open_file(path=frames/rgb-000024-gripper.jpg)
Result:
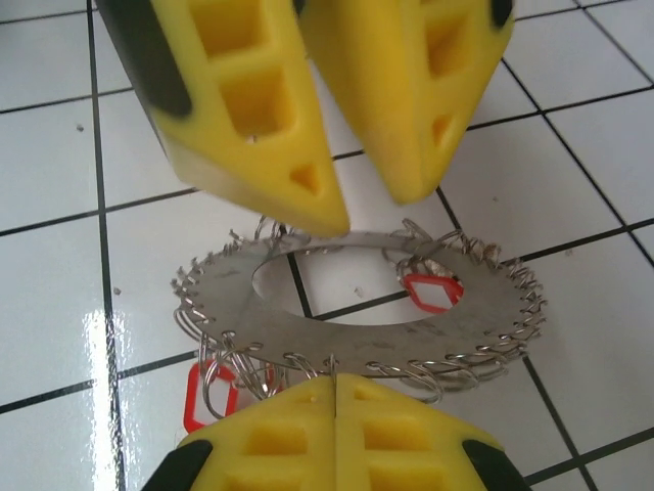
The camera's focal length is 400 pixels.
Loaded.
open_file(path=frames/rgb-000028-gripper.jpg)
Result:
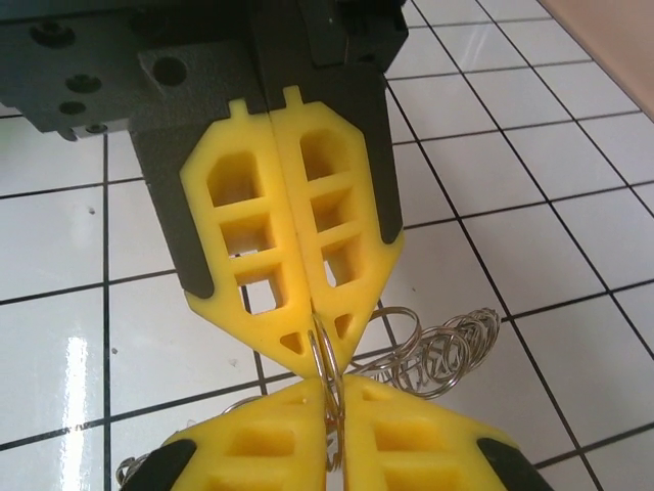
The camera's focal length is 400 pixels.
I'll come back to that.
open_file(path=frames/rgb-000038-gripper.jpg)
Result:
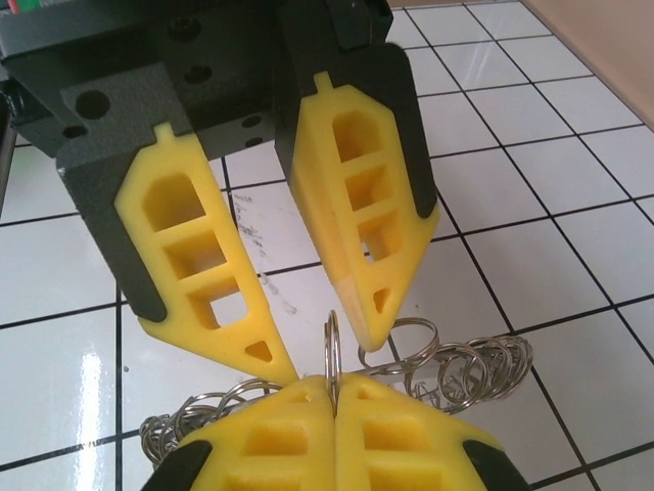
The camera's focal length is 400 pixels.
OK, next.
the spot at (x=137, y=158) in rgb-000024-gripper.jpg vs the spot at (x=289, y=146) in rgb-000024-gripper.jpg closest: the spot at (x=289, y=146) in rgb-000024-gripper.jpg
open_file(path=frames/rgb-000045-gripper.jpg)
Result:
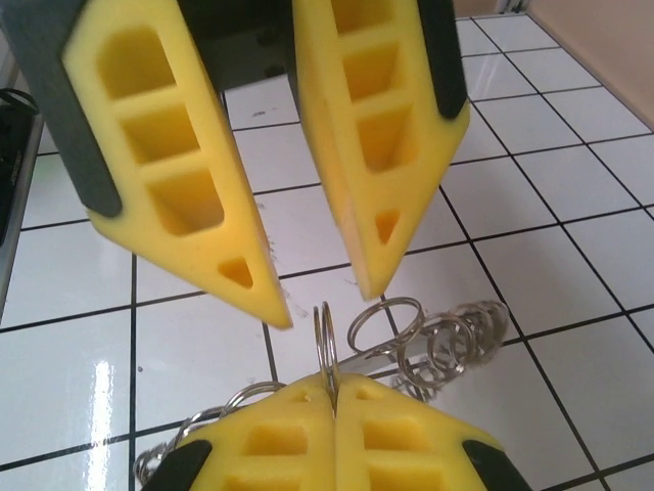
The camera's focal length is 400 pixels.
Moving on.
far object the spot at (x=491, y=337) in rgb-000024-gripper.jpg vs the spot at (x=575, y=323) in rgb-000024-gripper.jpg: the spot at (x=575, y=323) in rgb-000024-gripper.jpg
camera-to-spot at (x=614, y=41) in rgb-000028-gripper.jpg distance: 537mm
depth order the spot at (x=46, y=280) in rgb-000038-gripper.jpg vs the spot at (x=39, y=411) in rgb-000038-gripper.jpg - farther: the spot at (x=46, y=280) in rgb-000038-gripper.jpg
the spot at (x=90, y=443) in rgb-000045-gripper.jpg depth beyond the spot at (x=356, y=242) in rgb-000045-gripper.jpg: 184mm
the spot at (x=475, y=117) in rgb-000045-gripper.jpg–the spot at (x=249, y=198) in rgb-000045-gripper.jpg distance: 481mm
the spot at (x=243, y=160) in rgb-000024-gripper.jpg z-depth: 65mm
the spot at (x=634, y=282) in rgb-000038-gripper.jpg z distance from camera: 358mm
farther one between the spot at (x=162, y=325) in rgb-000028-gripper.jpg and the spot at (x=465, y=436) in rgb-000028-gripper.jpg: the spot at (x=162, y=325) in rgb-000028-gripper.jpg
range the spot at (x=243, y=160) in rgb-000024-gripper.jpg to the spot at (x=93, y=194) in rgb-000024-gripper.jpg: 219mm
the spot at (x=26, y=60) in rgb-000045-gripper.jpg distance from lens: 63mm
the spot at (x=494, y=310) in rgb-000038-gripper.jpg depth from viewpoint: 335mm
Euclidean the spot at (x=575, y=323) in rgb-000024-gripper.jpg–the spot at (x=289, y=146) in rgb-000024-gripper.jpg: 210mm
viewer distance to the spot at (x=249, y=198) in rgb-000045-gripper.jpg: 74mm
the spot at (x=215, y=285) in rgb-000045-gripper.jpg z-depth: 73mm
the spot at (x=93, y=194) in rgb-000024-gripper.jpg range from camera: 242mm
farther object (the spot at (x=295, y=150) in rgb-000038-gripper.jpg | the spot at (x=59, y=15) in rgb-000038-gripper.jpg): the spot at (x=295, y=150) in rgb-000038-gripper.jpg
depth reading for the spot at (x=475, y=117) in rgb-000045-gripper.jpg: 487mm
